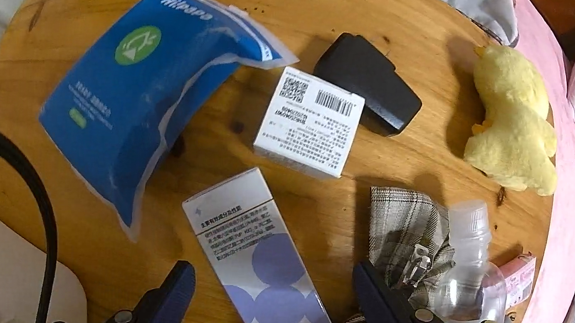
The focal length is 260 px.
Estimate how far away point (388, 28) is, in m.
0.139
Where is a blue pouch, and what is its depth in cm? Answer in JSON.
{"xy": [122, 106], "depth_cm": 8.5}
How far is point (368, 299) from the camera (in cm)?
9.0
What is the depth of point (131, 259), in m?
0.130
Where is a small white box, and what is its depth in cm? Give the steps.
Pixel: (307, 132)
Opposite edges: (268, 108), (352, 141)
Span in pixels = √((352 − 268)² + (141 − 108)²) = 90 px
True span ≈ 4.0 cm
Distance = focal length × true span / span in pixels = 260 × 4.0 / 90 = 11.6 cm
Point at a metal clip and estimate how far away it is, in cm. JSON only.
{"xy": [417, 267], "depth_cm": 11.7}
